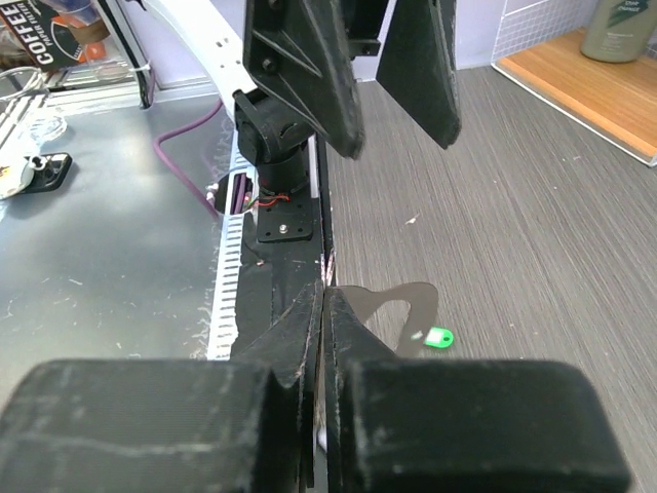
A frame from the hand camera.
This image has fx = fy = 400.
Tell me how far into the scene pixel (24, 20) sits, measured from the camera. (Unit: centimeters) 75.8 cm
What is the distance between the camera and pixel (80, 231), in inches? 21.4 in
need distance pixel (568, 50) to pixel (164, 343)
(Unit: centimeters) 74.9 cm
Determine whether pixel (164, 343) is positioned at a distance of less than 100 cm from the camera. yes
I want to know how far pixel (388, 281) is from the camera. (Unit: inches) 17.6 in
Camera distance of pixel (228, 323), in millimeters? 437 mm
